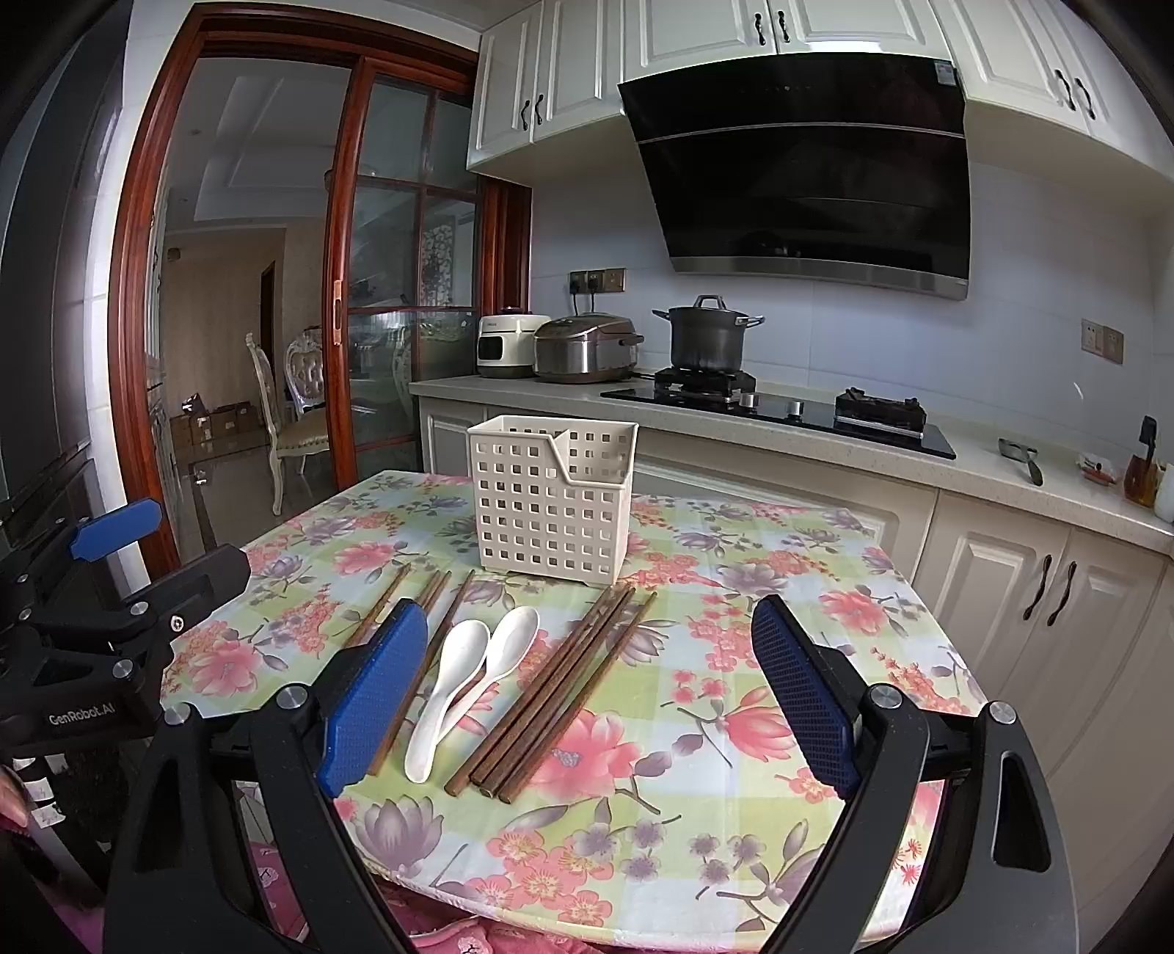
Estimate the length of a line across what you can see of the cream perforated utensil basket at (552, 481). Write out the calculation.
Physical size ~ 16.2 cm
Opposite edges: (538, 575), (553, 418)
Size in pixels = sqrt((553 - 538)**2 + (575 - 418)**2) = 158 px
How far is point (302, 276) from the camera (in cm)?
382.4
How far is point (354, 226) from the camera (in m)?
1.252
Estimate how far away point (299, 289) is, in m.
3.852
